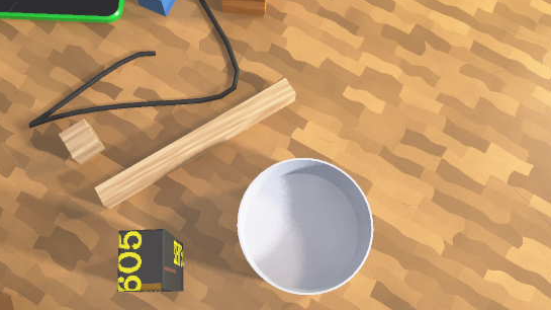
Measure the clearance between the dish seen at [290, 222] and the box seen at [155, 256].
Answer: ~4 centimeters
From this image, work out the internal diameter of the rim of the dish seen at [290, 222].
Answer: ~8 centimeters
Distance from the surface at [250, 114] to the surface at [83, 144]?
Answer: ~11 centimeters
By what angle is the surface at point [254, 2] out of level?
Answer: ~90°
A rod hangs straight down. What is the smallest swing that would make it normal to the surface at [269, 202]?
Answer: ~0°
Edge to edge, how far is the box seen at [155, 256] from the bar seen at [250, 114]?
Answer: ~3 centimeters
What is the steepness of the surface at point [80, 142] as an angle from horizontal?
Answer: ~0°
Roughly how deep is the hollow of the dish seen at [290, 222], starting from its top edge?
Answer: ~3 centimeters
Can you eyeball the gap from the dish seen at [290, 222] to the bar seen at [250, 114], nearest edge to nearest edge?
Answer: ~4 centimeters
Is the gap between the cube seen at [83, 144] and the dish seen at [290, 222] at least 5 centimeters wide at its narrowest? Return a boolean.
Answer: true
